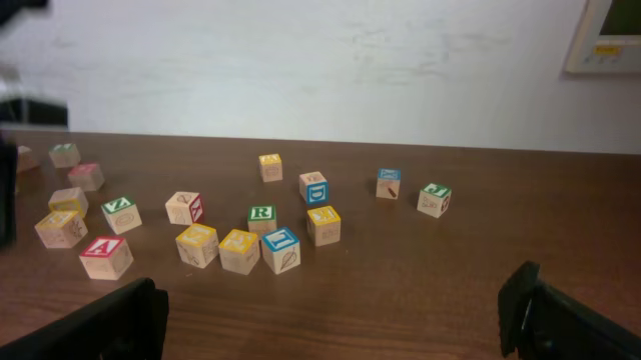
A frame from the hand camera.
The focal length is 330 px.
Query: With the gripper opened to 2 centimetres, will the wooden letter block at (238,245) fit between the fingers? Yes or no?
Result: no
